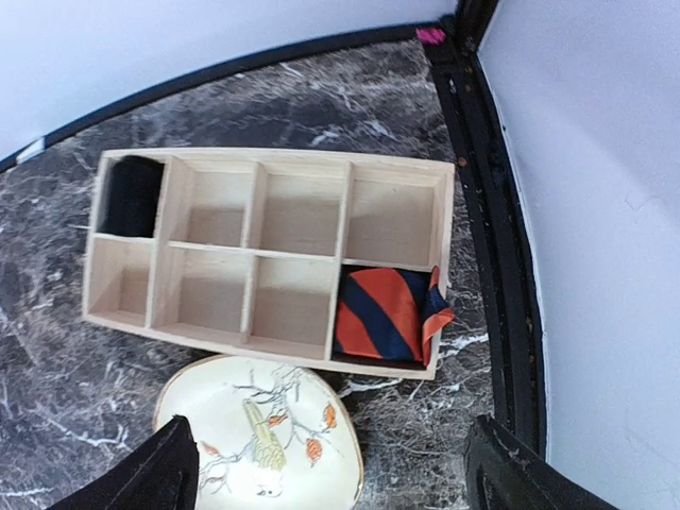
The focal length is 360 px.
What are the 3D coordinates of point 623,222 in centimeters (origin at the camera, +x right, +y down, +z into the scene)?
(19.8, -2.2, 19.0)

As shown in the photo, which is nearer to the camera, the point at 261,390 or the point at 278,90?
the point at 261,390

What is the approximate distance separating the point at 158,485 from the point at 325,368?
7.52 inches

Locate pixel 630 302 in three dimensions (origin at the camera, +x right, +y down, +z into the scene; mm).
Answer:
(205, 32, 188)

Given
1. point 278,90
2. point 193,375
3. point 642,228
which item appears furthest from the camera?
point 278,90

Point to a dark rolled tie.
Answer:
(131,194)

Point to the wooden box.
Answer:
[255,247]

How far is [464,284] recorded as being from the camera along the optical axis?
0.979ft

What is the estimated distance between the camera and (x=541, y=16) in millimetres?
218

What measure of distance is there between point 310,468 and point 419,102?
35.1 centimetres

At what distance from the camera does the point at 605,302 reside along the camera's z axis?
0.219 m

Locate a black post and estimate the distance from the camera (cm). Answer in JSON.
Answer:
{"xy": [499, 213], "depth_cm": 31.5}

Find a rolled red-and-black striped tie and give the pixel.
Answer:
(388, 313)

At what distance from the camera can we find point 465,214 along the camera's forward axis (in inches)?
11.91

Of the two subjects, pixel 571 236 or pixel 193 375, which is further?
pixel 193 375

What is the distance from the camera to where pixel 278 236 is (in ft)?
1.026

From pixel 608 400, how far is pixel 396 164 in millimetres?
252

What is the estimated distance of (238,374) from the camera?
30.1cm

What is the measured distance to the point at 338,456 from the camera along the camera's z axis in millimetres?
285

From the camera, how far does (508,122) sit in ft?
1.097

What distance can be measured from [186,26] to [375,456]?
0.445 metres
